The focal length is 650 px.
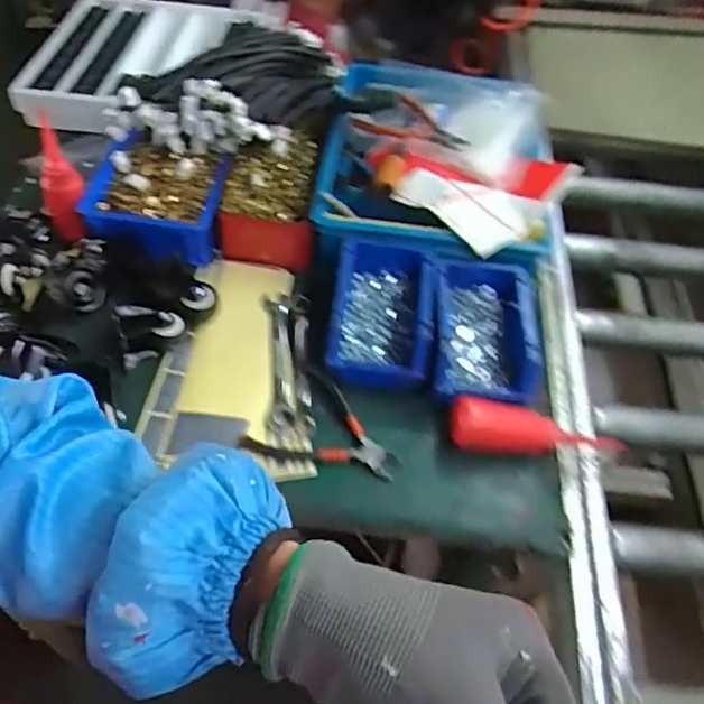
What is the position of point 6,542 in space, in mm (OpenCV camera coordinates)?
(-156, 86, 295)

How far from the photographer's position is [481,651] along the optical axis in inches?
9.57

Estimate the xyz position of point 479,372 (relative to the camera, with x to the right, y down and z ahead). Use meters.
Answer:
(0.137, 0.022, 0.705)

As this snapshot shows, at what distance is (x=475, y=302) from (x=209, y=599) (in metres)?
0.53

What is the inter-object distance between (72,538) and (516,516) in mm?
431

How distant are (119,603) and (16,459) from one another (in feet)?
0.26

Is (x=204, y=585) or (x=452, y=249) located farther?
(x=452, y=249)

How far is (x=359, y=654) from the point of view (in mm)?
240

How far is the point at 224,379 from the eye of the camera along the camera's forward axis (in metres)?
0.75

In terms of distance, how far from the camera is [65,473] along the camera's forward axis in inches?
11.70

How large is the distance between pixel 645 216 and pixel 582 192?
4.87 inches

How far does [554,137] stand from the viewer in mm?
1103

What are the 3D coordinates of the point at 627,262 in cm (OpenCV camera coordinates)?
(39.6, -12.8, 94.1)

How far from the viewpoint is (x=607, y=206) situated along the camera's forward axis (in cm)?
103.1

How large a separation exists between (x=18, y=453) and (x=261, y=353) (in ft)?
1.54

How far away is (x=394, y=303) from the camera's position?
2.474ft

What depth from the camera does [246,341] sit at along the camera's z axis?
29.79 inches

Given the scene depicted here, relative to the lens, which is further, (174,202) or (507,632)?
(174,202)

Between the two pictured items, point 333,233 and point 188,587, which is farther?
point 333,233

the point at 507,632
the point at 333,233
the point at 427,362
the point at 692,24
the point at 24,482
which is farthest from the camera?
the point at 692,24

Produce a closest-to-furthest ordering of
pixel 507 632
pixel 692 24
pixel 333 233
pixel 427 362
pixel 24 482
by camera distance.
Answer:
pixel 507 632 → pixel 24 482 → pixel 427 362 → pixel 333 233 → pixel 692 24

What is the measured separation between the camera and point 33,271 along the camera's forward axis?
0.73 meters

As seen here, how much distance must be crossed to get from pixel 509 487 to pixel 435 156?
43.5 centimetres
